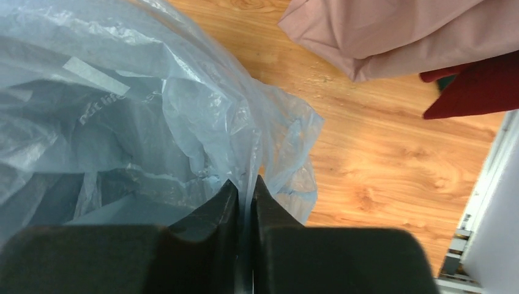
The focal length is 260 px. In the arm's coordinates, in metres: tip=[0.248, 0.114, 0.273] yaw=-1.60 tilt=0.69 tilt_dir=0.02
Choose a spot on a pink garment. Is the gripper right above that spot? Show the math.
Pink garment: pixel (390, 38)
Going straight down, the gripper lands at: (260, 127)
Gap right in the picture ~ 0.110 m
Gap up in the picture ~ 0.093 m
Picture right, in the arm's axes = (cos(yaw), sin(yaw)) = (cos(-1.60), sin(-1.60)) = (-0.029, -1.000)
Picture up, in the arm's axes = (-sin(yaw), cos(yaw)) = (1.000, -0.029)
Move = gap right * picture right + gap up * picture up = 0.110 * (-0.029, -1.000) + 0.093 * (1.000, -0.029) = (0.090, -0.113) m
New position = tip + move = (0.248, 0.114) + (0.090, -0.113) = (0.338, 0.001) m
Distance to move = sqrt(0.090**2 + (-0.113)**2) = 0.144 m
Lined up (within 0.02 m)? 0.144 >= 0.02, so no
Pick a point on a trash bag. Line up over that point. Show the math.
Trash bag: pixel (141, 120)
Going straight down, the gripper lands at: (260, 127)
Gap right in the picture ~ -0.134 m
Gap up in the picture ~ 0.020 m
Picture right, in the arm's axes = (cos(yaw), sin(yaw)) = (cos(-1.60), sin(-1.60)) = (-0.029, -1.000)
Picture up, in the arm's axes = (-sin(yaw), cos(yaw)) = (1.000, -0.029)
Move = gap right * picture right + gap up * picture up = -0.134 * (-0.029, -1.000) + 0.020 * (1.000, -0.029) = (0.024, 0.133) m
New position = tip + move = (0.248, 0.114) + (0.024, 0.133) = (0.272, 0.247) m
Distance to move = sqrt(0.024**2 + 0.133**2) = 0.135 m
Lined up before the move (within 0.02 m)? 0.135 >= 0.02, so no
